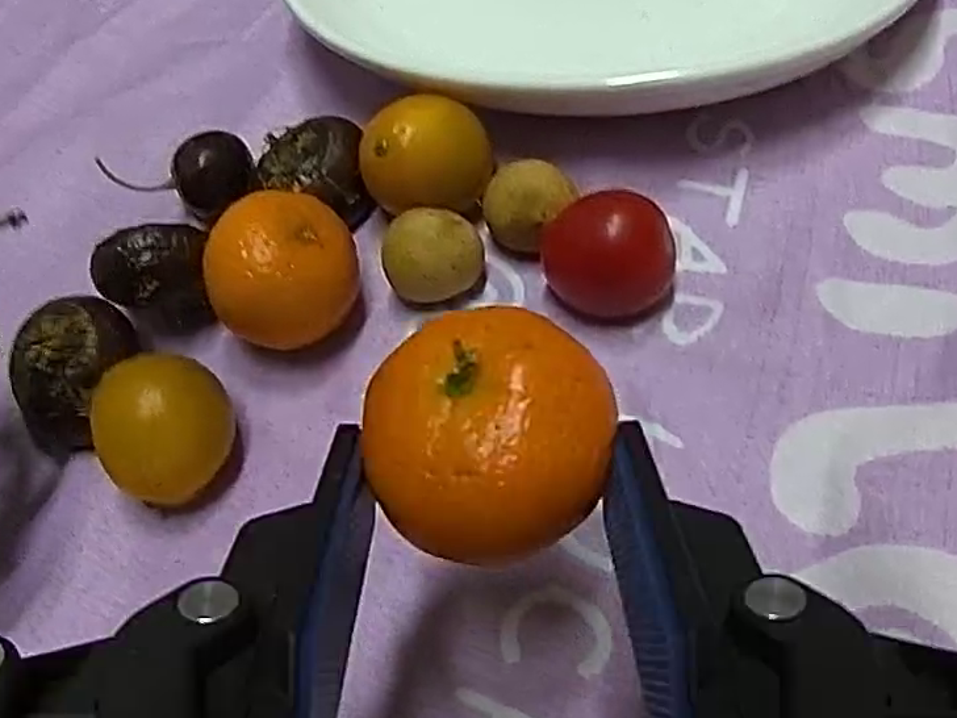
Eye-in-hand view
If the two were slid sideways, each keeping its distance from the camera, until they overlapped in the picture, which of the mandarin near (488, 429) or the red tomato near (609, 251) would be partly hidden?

the red tomato

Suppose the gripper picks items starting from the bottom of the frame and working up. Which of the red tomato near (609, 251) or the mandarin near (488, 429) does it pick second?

the red tomato

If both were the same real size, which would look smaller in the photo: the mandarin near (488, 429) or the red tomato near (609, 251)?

the red tomato

